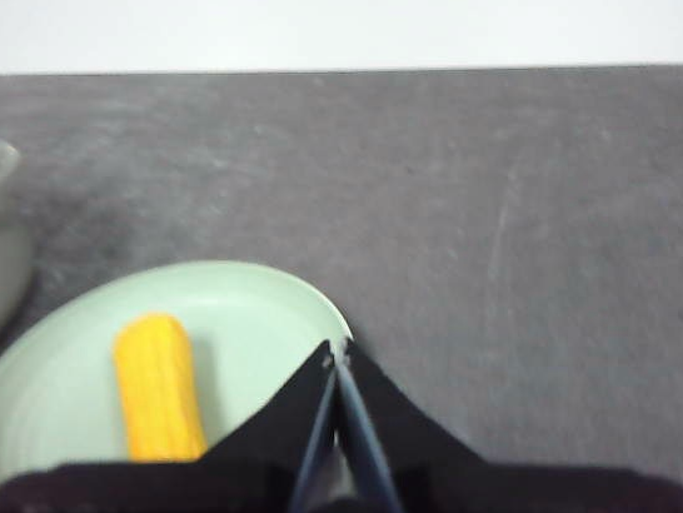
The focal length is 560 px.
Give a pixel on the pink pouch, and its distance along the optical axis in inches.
No pink pouch visible.
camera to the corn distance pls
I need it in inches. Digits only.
11.0
